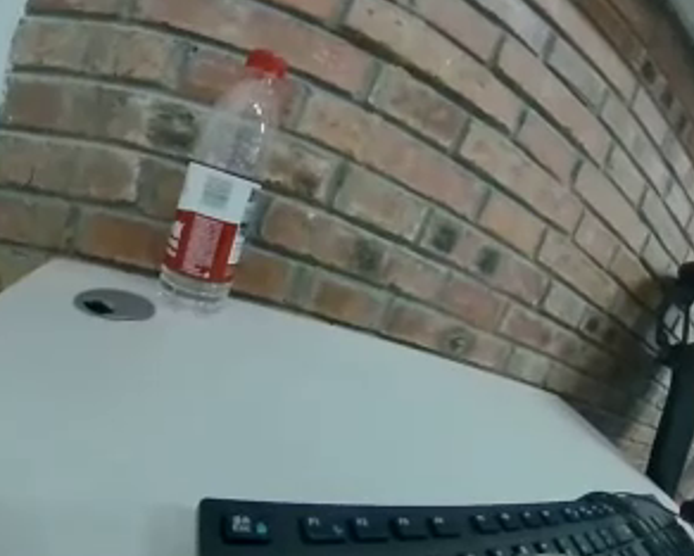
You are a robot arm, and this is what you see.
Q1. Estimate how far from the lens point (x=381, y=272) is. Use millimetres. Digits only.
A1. 439

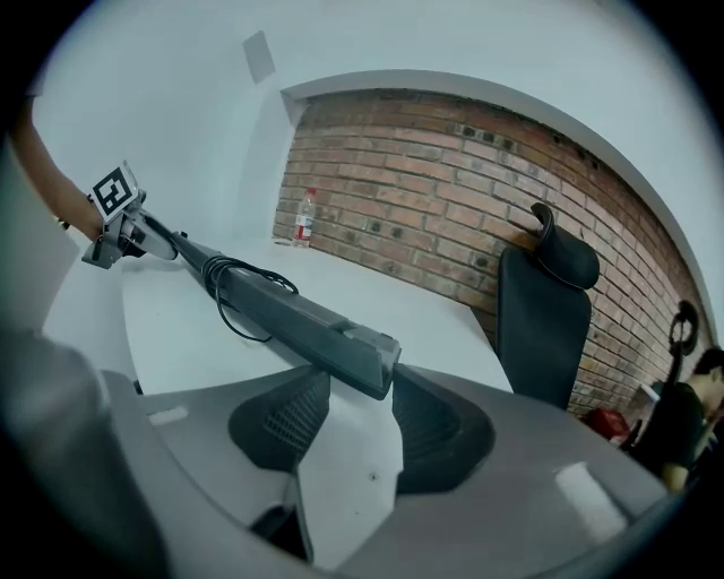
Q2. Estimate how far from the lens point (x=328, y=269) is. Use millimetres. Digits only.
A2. 472

